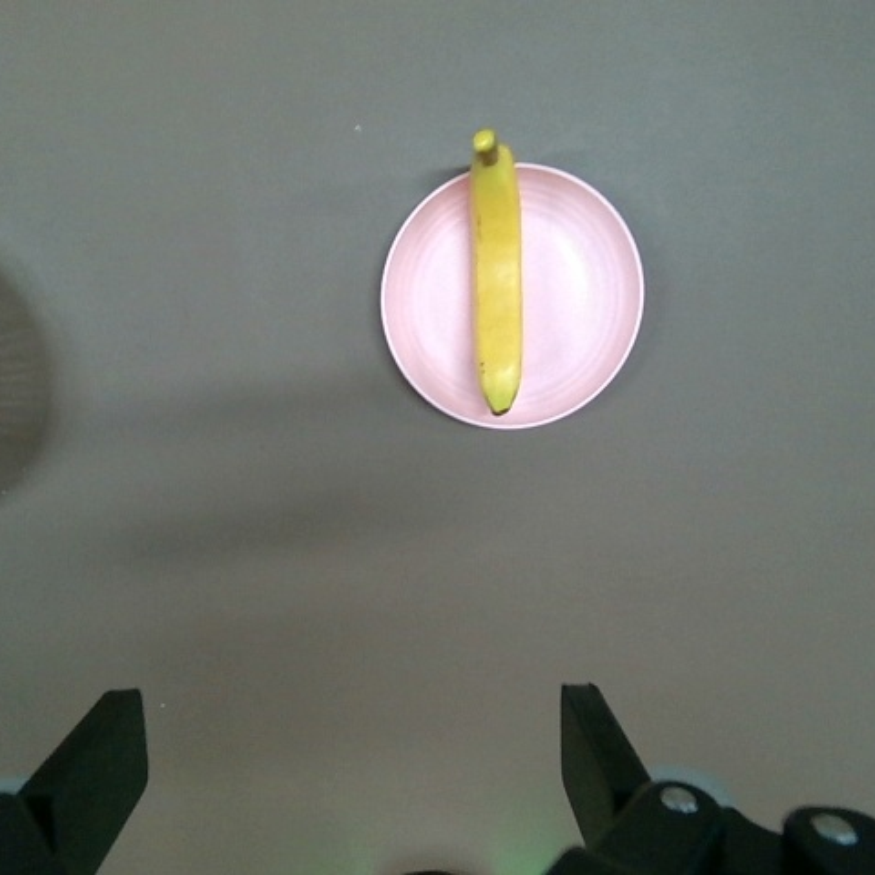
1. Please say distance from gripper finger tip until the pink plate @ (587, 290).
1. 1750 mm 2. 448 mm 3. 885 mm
2
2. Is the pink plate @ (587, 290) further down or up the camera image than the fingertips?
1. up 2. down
1
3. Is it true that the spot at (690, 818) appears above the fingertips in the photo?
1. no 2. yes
1
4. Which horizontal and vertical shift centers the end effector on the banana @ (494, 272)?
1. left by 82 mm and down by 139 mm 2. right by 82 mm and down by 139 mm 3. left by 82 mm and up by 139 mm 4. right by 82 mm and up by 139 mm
4
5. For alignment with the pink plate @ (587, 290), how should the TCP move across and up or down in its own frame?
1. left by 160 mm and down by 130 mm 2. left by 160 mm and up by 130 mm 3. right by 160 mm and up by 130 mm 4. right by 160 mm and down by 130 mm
3
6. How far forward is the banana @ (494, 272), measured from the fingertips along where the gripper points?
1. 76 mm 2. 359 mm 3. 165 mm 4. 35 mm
2
